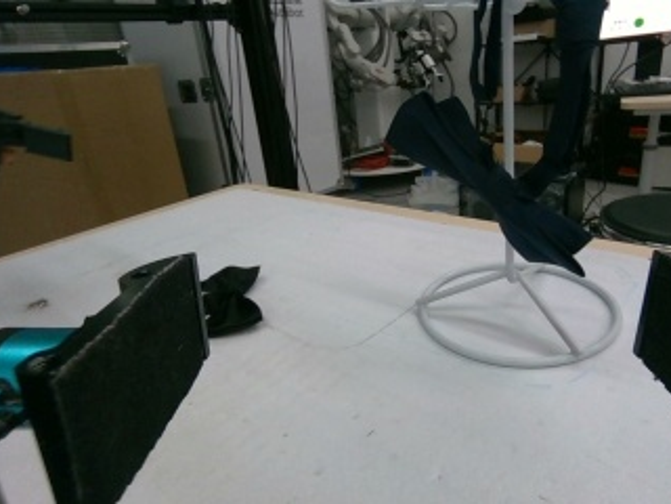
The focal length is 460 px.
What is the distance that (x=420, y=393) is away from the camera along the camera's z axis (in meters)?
0.254

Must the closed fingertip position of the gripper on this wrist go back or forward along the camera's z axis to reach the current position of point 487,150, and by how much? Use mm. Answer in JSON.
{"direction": "forward", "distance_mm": 97}

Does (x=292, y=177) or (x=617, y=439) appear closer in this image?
(x=617, y=439)

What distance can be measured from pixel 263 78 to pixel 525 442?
147.6 cm

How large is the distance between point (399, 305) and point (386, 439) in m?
0.132

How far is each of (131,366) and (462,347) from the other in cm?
24.3

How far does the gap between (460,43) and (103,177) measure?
2627 millimetres

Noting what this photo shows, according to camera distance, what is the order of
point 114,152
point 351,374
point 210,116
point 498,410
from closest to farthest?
point 498,410
point 351,374
point 114,152
point 210,116

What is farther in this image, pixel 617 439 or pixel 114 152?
pixel 114 152

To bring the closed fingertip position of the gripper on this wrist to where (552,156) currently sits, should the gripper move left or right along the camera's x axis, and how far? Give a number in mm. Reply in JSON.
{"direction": "right", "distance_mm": 84}

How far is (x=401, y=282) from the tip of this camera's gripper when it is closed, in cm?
27.3

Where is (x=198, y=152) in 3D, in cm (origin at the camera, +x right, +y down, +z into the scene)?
(-70.6, -51.7, 242.3)

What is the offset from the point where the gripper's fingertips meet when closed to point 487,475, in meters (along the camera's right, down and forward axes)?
(0.050, 0.094, 0.087)

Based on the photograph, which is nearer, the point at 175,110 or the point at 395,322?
the point at 395,322

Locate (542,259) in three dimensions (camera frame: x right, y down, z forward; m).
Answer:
(0.109, 0.004, 0.232)

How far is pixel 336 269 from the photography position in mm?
422

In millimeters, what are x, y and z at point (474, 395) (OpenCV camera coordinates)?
(77, 79, 246)

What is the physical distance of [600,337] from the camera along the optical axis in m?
0.275

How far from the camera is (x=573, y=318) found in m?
0.298

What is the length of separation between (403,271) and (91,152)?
1815mm

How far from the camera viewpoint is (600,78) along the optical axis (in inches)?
104.37

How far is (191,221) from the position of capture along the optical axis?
617mm

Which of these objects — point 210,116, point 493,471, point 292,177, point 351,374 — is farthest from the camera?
point 210,116

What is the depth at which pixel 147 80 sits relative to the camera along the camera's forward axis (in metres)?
1.943

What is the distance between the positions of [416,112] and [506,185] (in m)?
0.057

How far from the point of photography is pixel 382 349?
29.8 cm

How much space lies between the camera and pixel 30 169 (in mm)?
1737
